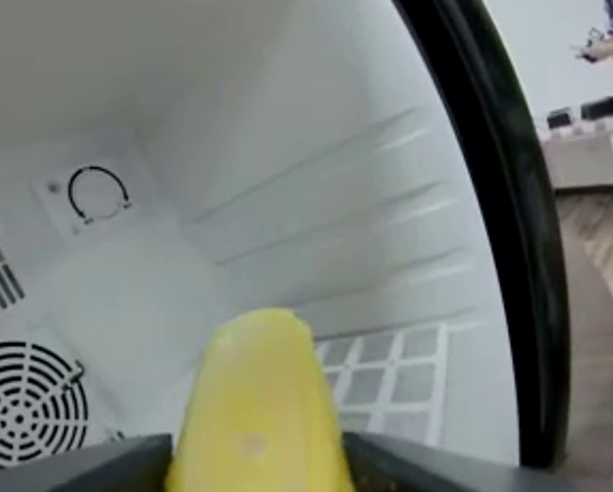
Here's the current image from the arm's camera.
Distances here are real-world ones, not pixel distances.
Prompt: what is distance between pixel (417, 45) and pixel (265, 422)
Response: roughly 7.4 inches

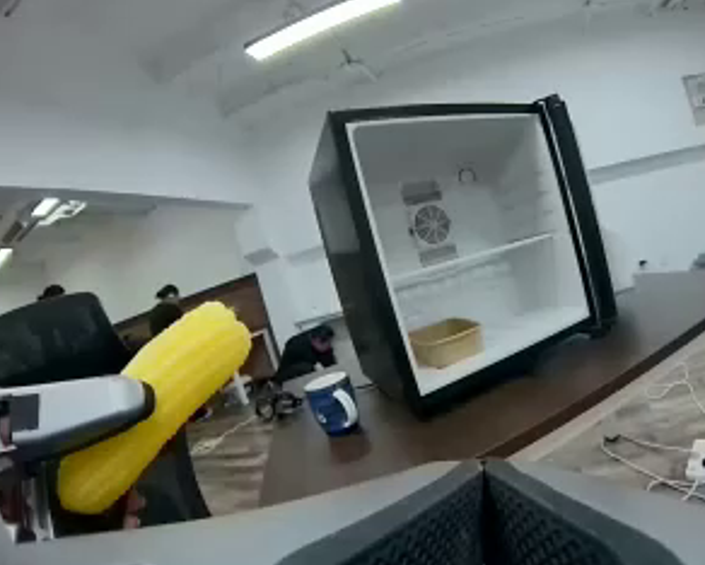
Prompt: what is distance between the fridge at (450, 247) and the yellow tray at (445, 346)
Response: roughly 10.9 inches

